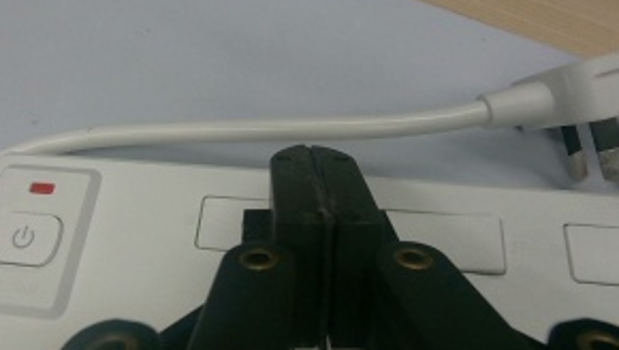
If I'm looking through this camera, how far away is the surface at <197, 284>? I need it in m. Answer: The camera sees the surface at <197, 284> at a depth of 0.109 m.
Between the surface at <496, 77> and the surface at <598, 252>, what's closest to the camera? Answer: Of the surface at <598, 252> and the surface at <496, 77>, the one nearer the lens is the surface at <598, 252>.
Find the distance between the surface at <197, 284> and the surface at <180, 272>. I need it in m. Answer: The estimated distance from the surface at <180, 272> to the surface at <197, 284> is 0.005 m.
